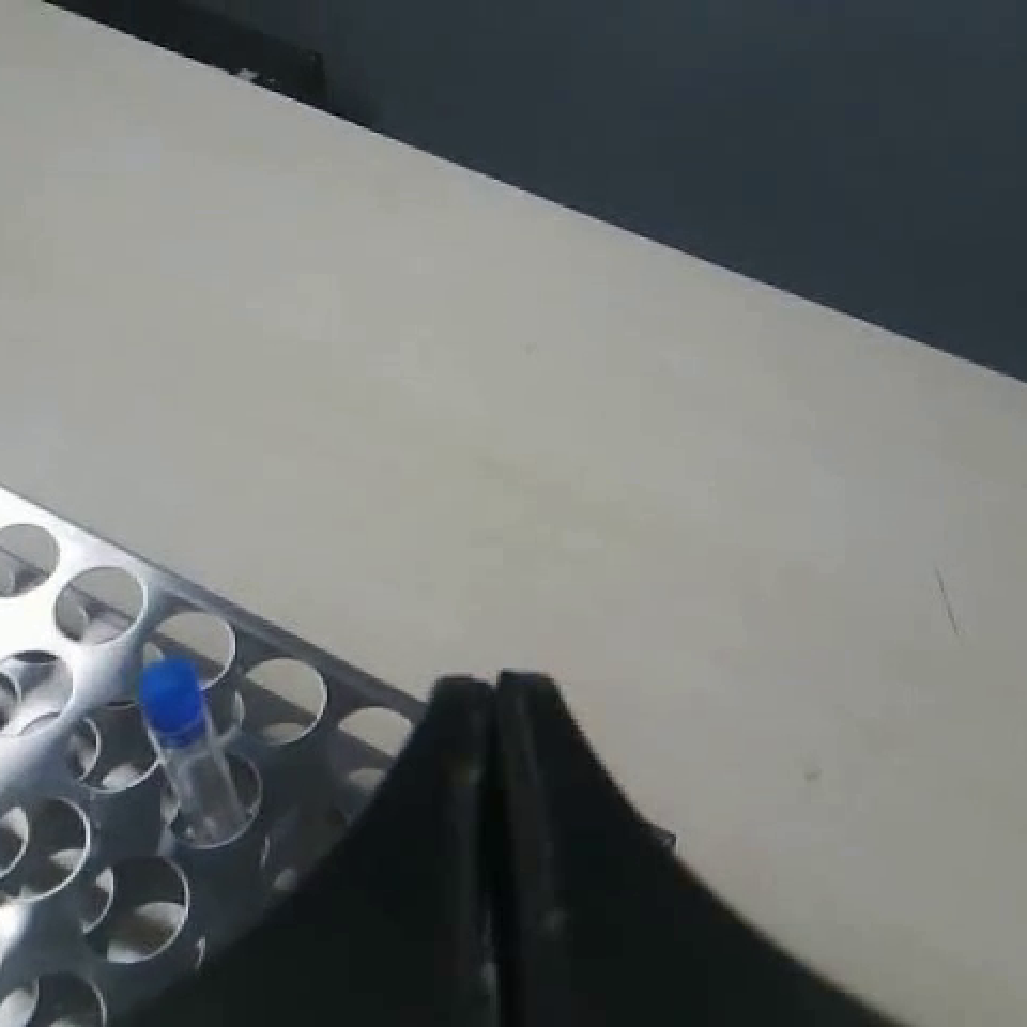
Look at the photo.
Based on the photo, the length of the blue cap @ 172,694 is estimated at 1.8 cm.
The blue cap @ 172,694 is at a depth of 21.3 cm.
